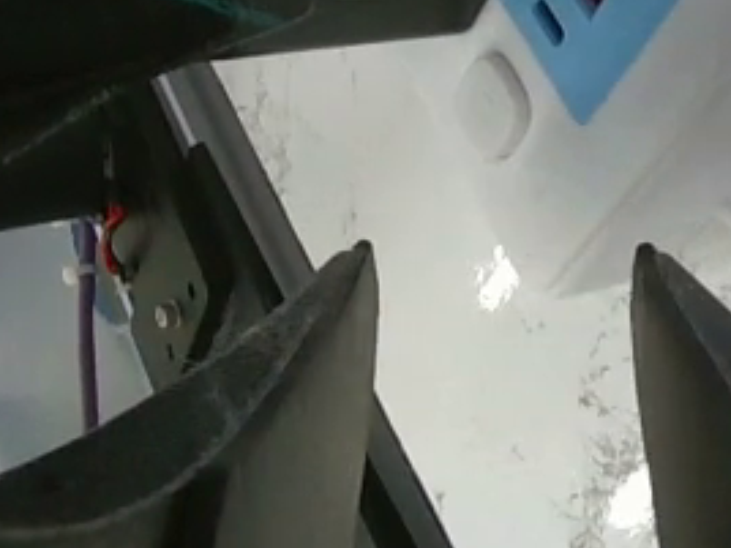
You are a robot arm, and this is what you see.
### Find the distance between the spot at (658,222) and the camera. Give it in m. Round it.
Roughly 0.16 m from the viewpoint.

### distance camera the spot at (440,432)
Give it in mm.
Estimated at 274 mm.

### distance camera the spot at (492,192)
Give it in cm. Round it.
Depth: 18 cm.

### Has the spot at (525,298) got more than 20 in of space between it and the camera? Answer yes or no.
no

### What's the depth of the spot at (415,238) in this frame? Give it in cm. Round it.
27 cm, roughly.

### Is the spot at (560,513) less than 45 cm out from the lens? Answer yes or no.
yes

